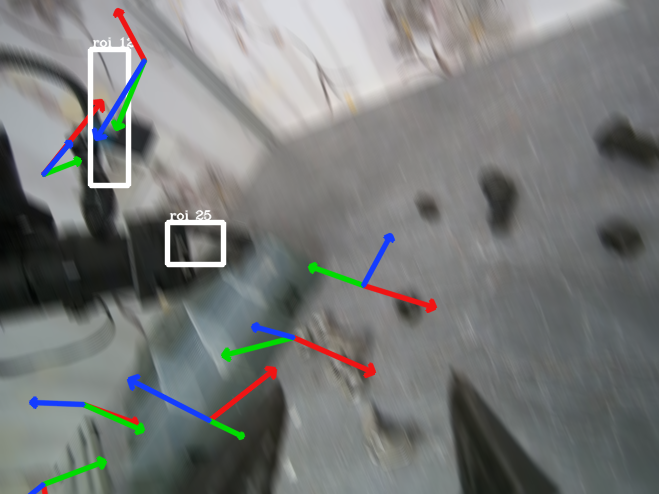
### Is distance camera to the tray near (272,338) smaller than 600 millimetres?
Yes

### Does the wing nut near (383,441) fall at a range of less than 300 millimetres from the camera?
Yes

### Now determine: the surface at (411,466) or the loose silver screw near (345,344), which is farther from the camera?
The loose silver screw near (345,344)

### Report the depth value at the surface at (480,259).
242 millimetres

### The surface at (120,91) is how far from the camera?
641 millimetres

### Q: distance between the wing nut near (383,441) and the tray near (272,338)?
178 millimetres

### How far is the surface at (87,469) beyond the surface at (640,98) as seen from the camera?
329 millimetres

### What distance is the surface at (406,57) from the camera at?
474 millimetres

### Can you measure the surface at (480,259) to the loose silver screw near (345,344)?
150 millimetres

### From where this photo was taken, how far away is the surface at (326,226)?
429 millimetres

